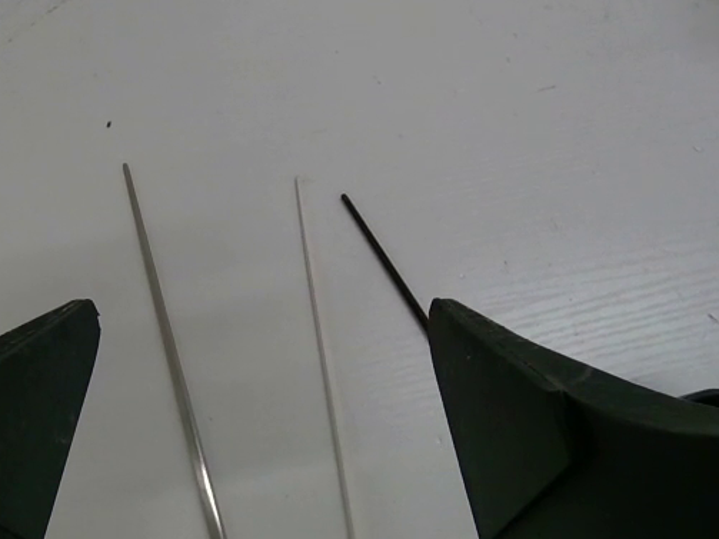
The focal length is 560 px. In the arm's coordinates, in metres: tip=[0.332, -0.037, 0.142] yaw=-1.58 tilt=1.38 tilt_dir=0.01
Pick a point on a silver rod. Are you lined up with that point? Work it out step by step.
Silver rod: pixel (173, 358)
Going straight down, the gripper lands at: (310, 414)
Gap right in the picture ≈ -0.069 m
Gap up in the picture ≈ 0.031 m
Picture right, in the arm's axes = (cos(yaw), sin(yaw)) = (cos(-1.58), sin(-1.58)) = (-0.009, -1.000)
Picture up, in the arm's axes = (-sin(yaw), cos(yaw)) = (1.000, -0.009)
Move = gap right * picture right + gap up * picture up = -0.069 * (-0.009, -1.000) + 0.031 * (1.000, -0.009) = (0.032, 0.069) m
New position = tip + move = (0.332, -0.037) + (0.032, 0.069) = (0.364, 0.032) m
Distance to move = sqrt(0.032^2 + 0.069^2) = 0.076 m
Lined up (within 0.02 m)? 0.076 >= 0.02, so no
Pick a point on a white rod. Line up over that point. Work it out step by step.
White rod: pixel (325, 359)
Going straight down, the gripper lands at: (310, 414)
Gap right in the picture ≈ 0.008 m
Gap up in the picture ≈ 0.026 m
Picture right, in the arm's axes = (cos(yaw), sin(yaw)) = (cos(-1.58), sin(-1.58)) = (-0.009, -1.000)
Picture up, in the arm's axes = (-sin(yaw), cos(yaw)) = (1.000, -0.009)
Move = gap right * picture right + gap up * picture up = 0.008 * (-0.009, -1.000) + 0.026 * (1.000, -0.009) = (0.026, -0.008) m
New position = tip + move = (0.332, -0.037) + (0.026, -0.008) = (0.358, -0.045) m
Distance to move = sqrt(0.026^2 + (-0.008)^2) = 0.027 m
Lined up before the move (within 0.02 m)? 0.027 >= 0.02, so no
